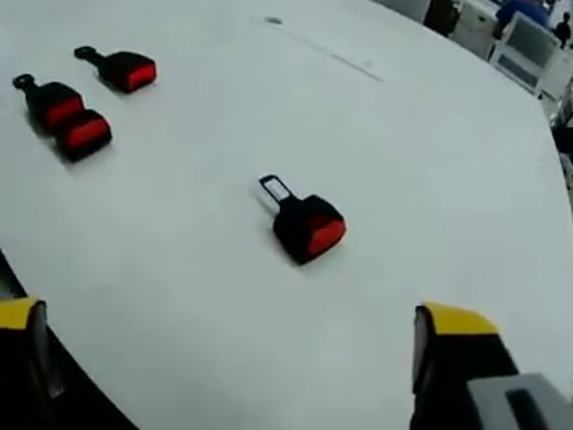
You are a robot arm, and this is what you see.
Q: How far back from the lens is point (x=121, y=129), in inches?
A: Roughly 12.7 in
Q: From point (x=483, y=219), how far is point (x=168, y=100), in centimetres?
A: Roughly 42.8 cm
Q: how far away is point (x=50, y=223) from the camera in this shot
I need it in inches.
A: Roughly 9.3 in
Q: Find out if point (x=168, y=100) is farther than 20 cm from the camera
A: Yes
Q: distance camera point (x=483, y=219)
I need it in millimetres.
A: Roughly 395 mm
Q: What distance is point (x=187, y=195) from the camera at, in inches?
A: Roughly 11.7 in
